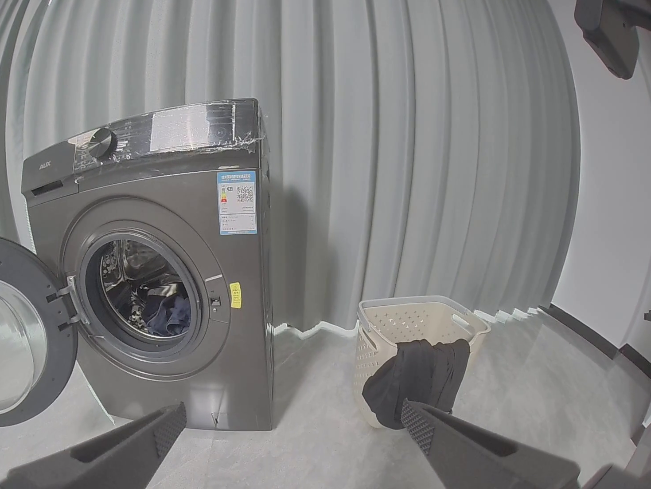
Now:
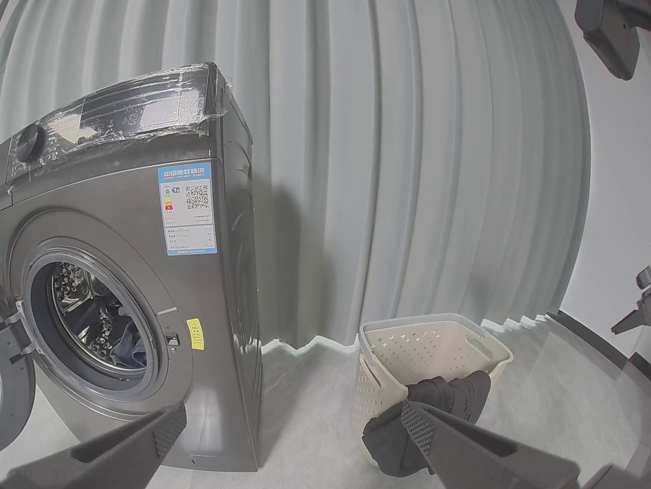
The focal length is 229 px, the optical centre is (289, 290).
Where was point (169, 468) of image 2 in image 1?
[191, 430]
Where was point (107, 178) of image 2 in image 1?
[174, 177]
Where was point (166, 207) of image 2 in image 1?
[221, 200]
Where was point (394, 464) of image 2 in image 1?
[390, 414]
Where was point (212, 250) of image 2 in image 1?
[254, 231]
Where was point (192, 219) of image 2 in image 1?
[240, 209]
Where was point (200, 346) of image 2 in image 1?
[238, 305]
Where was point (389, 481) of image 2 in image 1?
[387, 438]
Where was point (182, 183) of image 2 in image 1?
[234, 184]
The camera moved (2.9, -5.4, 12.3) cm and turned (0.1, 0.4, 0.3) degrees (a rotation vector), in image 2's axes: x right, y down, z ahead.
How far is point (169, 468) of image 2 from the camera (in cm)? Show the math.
Match in image 1: (191, 430)
Lens distortion: too large to triangulate
Depth ≈ 51.0 cm
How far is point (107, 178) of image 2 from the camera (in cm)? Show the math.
Match in image 1: (174, 177)
Lens distortion: too large to triangulate
Depth ≈ 22.6 cm
